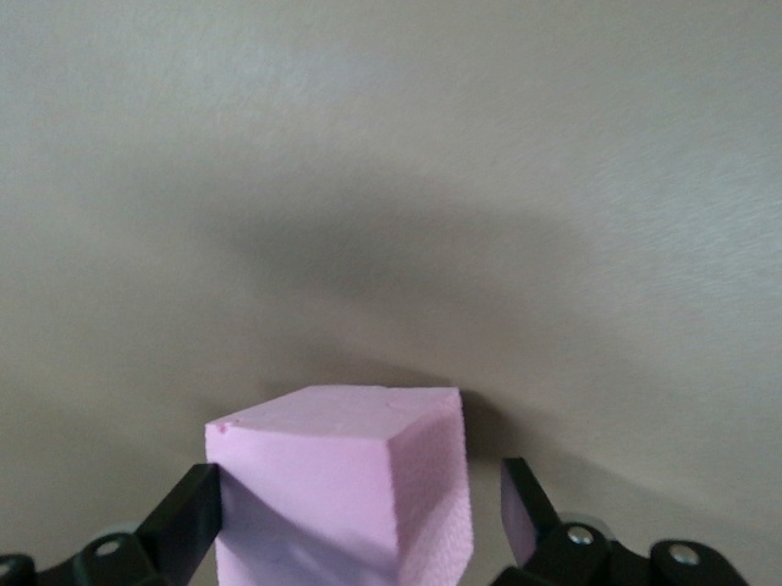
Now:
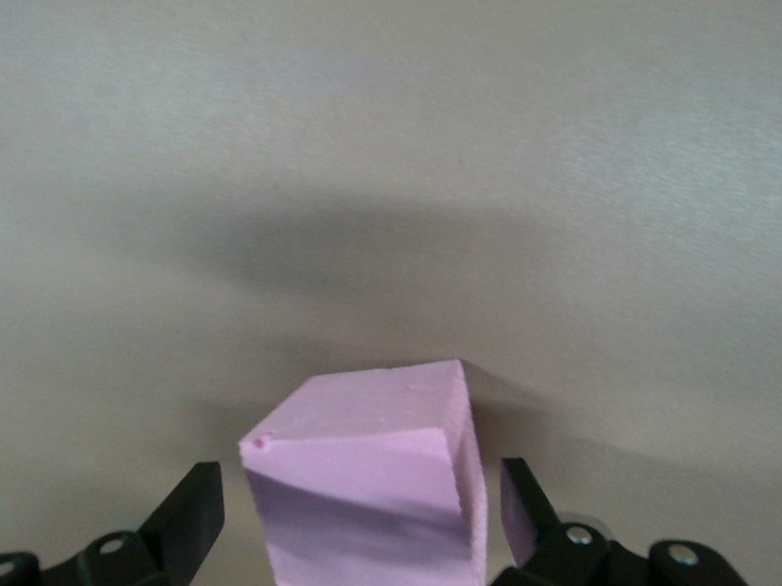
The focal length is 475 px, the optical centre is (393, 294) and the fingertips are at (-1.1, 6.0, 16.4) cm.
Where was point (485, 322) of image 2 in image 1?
[493, 342]
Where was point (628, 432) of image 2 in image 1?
[626, 463]
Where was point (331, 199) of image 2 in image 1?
[355, 185]
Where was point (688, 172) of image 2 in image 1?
[729, 213]
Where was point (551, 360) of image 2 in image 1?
[557, 389]
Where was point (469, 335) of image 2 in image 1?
[475, 354]
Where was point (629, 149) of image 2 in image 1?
[672, 179]
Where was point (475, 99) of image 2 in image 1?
[520, 102]
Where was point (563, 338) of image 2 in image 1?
[572, 367]
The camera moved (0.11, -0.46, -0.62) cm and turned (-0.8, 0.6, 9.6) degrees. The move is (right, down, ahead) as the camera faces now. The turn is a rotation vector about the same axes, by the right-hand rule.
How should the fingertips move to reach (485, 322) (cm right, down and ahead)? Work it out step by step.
Match in image 1: (493, 342)
Lens distortion: small
Corrected for the turn = (493, 342) rotated by (0.8, -0.6, -9.6) degrees = (494, 318)
Parallax in x = 494 - 485 = 9 px, too small to triangulate
Estimated depth ≈ 17.8 cm
Right of the camera = (x - centre x) * depth / focal length = (485 - 393) * 17.8 / 475 = 3.4 cm
Down from the camera = (y - centre y) * depth / focal length = (322 - 294) * 17.8 / 475 = 1.0 cm
Offset = (right, down, depth) - fingertips = (3.4, 1.0, 17.8) - (-1.1, 6.0, 16.4) = (4.5, -5.0, 1.4) cm
Between the fingers? no
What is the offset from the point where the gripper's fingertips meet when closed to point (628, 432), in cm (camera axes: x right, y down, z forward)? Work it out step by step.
Match in image 1: (626, 463)
Lens distortion: small, but there's too little parallax to triangulate reliably
Estimated depth ≈ 17.3 cm
Right of the camera = (x - centre x) * depth / focal length = (628 - 393) * 17.3 / 475 = 8.6 cm
Down from the camera = (y - centre y) * depth / focal length = (432 - 294) * 17.3 / 475 = 5.0 cm
Offset = (right, down, depth) - fingertips = (8.6, 5.0, 17.3) - (-1.1, 6.0, 16.4) = (9.7, -1.0, 0.9) cm
Between the fingers? no
